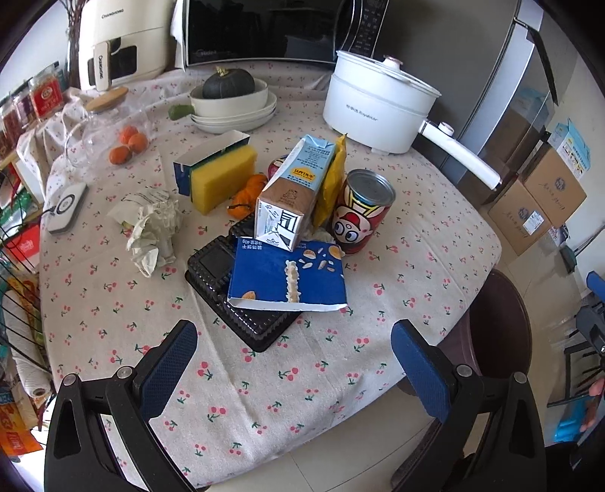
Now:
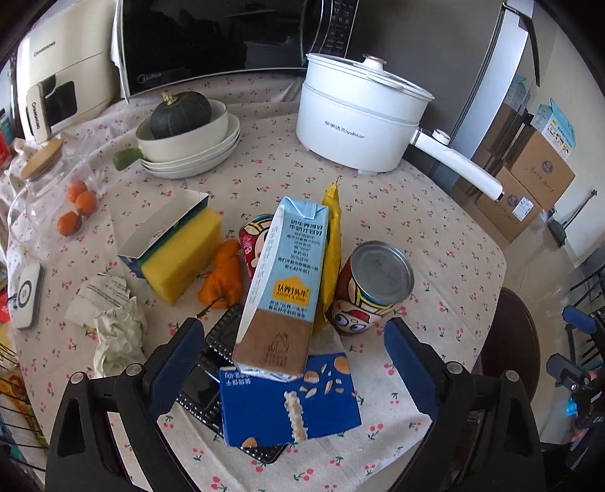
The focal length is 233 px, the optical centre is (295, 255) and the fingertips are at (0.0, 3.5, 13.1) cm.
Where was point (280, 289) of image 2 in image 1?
[296, 171]
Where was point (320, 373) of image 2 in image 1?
[317, 253]
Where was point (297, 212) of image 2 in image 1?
[313, 143]
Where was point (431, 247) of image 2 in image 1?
[427, 213]
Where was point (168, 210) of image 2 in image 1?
[218, 141]
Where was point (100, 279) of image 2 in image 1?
[146, 190]
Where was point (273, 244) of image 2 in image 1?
[295, 153]
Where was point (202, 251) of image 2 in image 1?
[239, 173]
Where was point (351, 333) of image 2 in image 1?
[346, 245]
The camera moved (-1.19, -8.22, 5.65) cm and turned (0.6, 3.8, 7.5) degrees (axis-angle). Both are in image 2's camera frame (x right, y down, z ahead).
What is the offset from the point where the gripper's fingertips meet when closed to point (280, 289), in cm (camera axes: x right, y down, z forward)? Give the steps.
In image 1: (296, 171)
Lens distortion: small
Corrected for the turn = (296, 171) rotated by (-0.6, -3.8, -7.5) degrees = (270, 175)
Shift in y = 175 − 289 = -114 px
Pixels from centre = 175 − 255 = -80 px
Depth = (focal length × move down − pixels from centre × move ahead) ÷ shift = (233 × (-8.22) − (-80) × 5.65) ÷ (-114) = (-1915.26 − (-452)) ÷ (-114) = -1463.26 ÷ (-114) = 12.8 cm
Right of the camera = (x − centre x) × depth ÷ focal length = (280 − 295) × 12.8 ÷ 233 = -0.8 cm
Down from the camera = (y − centre y) × depth ÷ focal length = (289 − 255) × 12.8 ÷ 233 = 1.9 cm
From the fingertips = (right, down, depth) − fingertips = (-0.8, 1.9, 12.8) − (0.0, 3.5, 13.1) = (-0.8, -1.6, -0.3) cm
Between the fingers? maybe
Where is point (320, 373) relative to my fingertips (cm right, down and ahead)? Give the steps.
In image 1: (317, 253)
Lens distortion: too large to triangulate
Depth ≈ 14.4 cm
Right of the camera ≈ 1.7 cm
Down from the camera ≈ 8.1 cm
From the fingertips = (right, down, depth) − fingertips = (1.7, 8.1, 14.4) − (0.0, 3.5, 13.1) = (1.7, 4.6, 1.3) cm
Between the fingers? no
